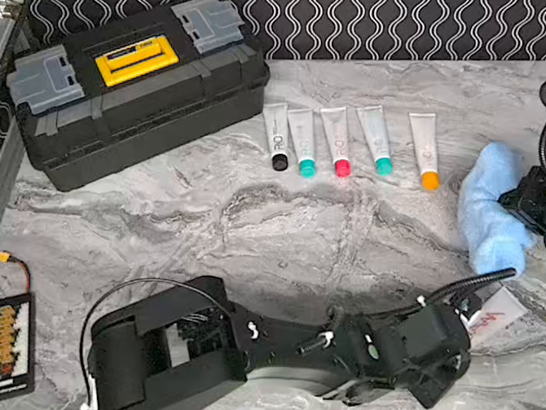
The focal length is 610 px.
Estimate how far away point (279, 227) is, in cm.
99.6
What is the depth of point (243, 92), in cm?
104.1
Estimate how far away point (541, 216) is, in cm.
77.1
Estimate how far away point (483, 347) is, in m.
0.881
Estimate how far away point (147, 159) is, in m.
1.073
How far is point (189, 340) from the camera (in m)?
0.526
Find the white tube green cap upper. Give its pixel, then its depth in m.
(301, 122), 1.120 m
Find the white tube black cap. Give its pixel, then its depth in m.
(277, 113), 1.134 m
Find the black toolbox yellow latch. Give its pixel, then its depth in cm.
(151, 85), 97.1 cm
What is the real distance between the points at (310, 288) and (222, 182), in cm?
24.8
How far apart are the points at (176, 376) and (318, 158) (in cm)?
64.6
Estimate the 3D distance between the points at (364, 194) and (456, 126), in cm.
23.4
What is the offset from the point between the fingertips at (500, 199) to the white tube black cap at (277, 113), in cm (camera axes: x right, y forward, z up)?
-33.0, 25.3, 13.0
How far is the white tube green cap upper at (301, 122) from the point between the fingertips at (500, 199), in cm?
38.9
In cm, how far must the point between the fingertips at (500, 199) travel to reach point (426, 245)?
15.8
